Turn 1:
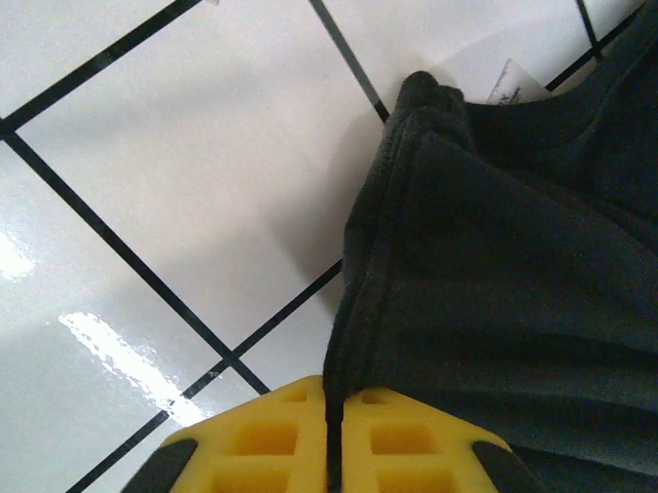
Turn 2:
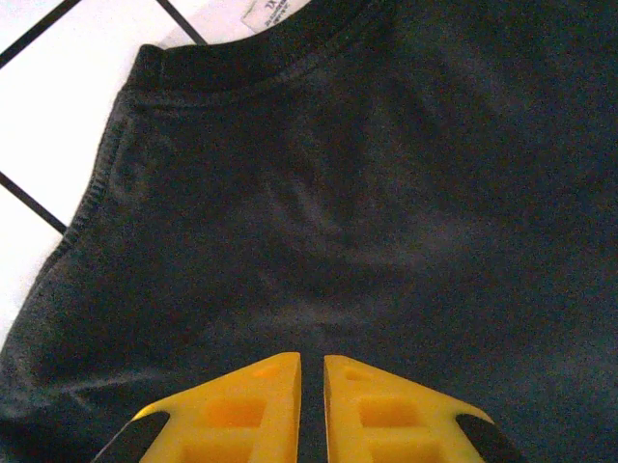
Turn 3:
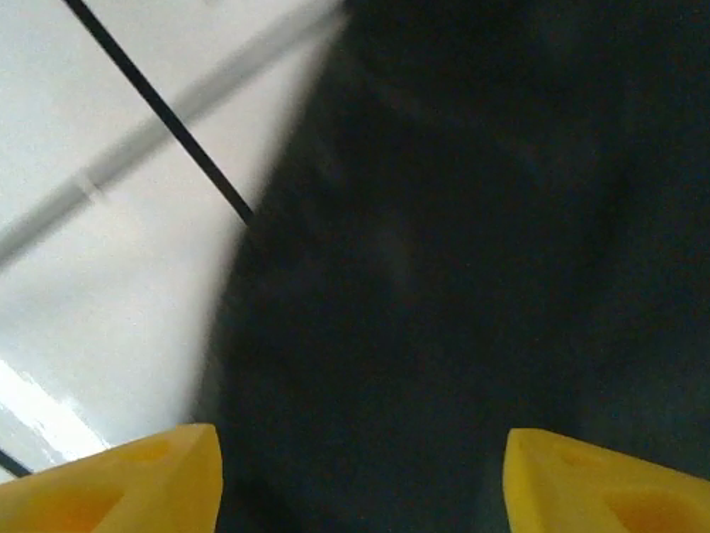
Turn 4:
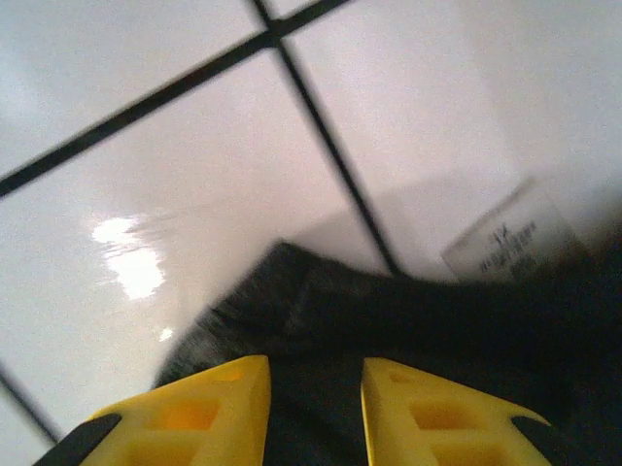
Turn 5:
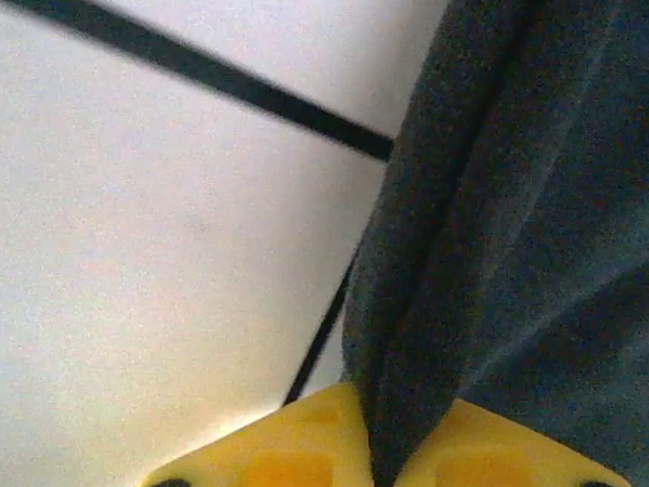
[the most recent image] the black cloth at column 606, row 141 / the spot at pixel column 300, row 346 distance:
7.3 centimeters
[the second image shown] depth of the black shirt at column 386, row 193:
19.4 centimeters
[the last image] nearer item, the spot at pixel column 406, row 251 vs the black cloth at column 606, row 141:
the spot at pixel column 406, row 251
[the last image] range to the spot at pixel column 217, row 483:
6.6 centimeters
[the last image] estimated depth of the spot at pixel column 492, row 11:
7.2 centimeters
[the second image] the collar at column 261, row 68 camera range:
17.4 centimeters
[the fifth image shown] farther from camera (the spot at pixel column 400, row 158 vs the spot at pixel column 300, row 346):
the spot at pixel column 300, row 346
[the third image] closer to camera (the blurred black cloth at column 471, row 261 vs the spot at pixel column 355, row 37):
the spot at pixel column 355, row 37
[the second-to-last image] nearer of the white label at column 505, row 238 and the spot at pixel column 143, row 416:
the spot at pixel column 143, row 416
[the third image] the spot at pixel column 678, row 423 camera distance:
26.4 centimeters
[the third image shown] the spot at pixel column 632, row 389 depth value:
25.0 centimeters
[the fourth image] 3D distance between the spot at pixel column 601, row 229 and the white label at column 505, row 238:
2.6 centimeters
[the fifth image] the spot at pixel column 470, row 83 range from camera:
7.3 centimeters
